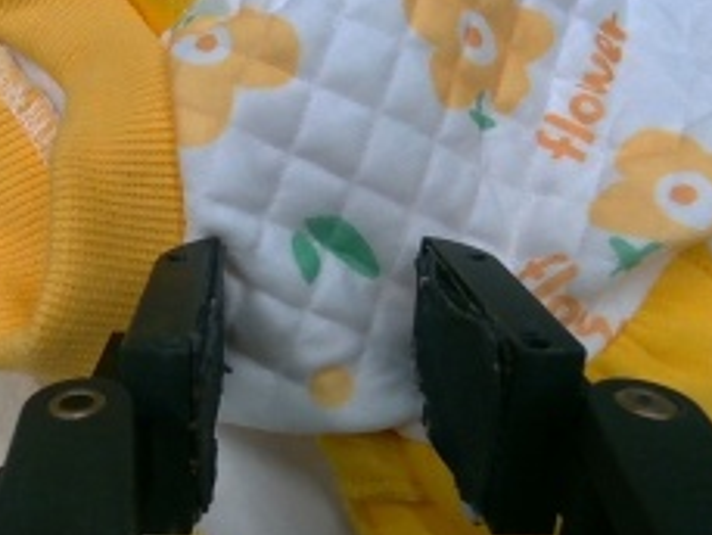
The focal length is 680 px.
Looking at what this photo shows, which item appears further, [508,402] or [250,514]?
[250,514]

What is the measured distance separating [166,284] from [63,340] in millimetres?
22

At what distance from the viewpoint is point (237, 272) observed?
0.311 feet

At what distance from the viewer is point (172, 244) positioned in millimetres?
95

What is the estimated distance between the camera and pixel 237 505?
112mm

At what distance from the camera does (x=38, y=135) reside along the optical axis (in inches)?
4.24

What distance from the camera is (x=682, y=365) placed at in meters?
0.11

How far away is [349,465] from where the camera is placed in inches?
3.93

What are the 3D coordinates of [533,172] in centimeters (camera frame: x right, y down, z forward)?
(2.8, -1.6, 11.5)

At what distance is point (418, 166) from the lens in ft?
0.34

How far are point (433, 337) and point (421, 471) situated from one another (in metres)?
0.02

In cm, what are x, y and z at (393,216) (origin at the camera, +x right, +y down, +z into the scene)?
(0.5, -0.8, 10.2)

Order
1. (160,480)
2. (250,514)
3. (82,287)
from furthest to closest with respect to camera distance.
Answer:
(250,514) → (82,287) → (160,480)

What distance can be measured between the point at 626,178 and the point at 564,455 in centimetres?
5.8

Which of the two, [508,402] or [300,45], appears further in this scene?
[300,45]

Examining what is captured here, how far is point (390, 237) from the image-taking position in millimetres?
102

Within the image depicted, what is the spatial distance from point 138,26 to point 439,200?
61mm
